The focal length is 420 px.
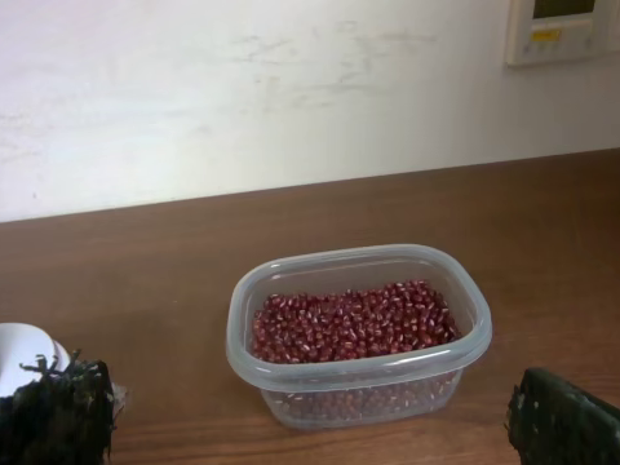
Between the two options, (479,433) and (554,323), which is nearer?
(479,433)

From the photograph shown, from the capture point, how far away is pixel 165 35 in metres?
0.527

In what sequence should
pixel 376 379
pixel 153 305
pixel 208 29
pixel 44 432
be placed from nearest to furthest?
pixel 44 432 < pixel 376 379 < pixel 153 305 < pixel 208 29

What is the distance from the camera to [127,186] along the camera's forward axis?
2.012ft

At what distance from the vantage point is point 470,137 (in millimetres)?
621

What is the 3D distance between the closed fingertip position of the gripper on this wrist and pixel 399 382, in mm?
168

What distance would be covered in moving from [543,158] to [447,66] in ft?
0.718

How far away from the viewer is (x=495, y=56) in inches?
22.34

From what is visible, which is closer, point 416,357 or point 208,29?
point 416,357

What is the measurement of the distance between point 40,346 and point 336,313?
8.76 inches

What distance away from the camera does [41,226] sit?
59.6 cm

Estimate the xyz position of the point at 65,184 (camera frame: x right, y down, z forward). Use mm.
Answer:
(-351, -69, 605)

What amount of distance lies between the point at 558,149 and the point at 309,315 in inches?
21.61

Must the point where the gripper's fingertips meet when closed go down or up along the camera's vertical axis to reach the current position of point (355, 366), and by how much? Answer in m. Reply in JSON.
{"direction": "down", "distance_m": 0.037}

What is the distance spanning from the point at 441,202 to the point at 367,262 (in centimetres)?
26.4

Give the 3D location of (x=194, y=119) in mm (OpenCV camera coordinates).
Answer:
(-158, -155, 577)

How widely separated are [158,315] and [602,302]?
396mm

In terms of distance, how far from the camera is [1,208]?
0.614 metres

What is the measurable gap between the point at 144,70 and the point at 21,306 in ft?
1.041

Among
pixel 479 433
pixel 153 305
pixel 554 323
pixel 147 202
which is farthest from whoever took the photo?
pixel 147 202

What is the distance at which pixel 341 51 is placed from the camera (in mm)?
551

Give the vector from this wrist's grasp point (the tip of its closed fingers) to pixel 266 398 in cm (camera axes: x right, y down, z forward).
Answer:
(-2.8, 6.8, 16.5)

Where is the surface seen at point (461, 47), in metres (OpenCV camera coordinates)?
(0.205, -0.250, 0.559)

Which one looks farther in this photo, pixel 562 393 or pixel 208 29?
pixel 208 29

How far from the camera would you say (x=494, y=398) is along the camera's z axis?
281 millimetres

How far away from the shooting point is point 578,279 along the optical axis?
0.381m

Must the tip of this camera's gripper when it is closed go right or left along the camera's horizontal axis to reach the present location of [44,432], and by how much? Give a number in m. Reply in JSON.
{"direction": "left", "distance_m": 0.048}
